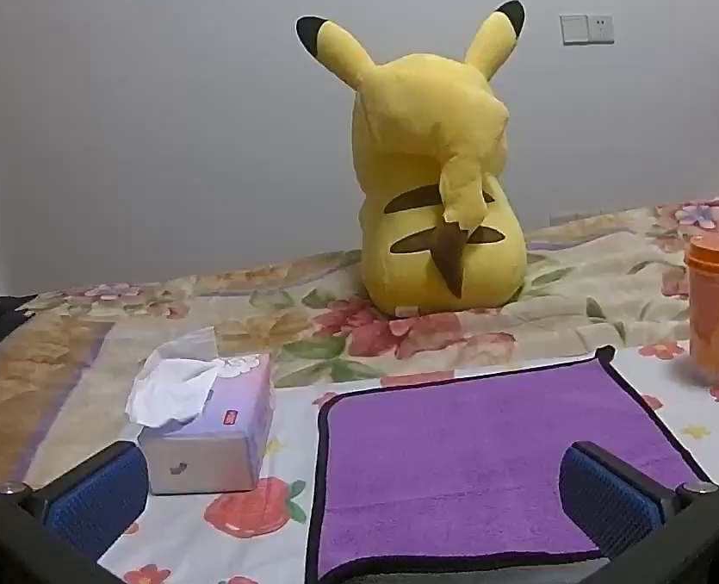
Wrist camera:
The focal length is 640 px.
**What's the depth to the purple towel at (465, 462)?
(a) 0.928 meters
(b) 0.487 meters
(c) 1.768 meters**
(b)

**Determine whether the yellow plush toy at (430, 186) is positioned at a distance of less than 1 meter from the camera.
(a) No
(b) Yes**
(b)

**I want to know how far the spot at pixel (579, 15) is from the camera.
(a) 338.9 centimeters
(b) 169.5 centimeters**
(b)

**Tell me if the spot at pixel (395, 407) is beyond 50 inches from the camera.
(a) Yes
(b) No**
(b)

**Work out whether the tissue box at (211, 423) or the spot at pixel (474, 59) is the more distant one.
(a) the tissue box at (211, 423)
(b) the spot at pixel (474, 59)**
(b)

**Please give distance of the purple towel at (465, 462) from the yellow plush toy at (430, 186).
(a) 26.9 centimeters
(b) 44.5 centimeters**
(b)

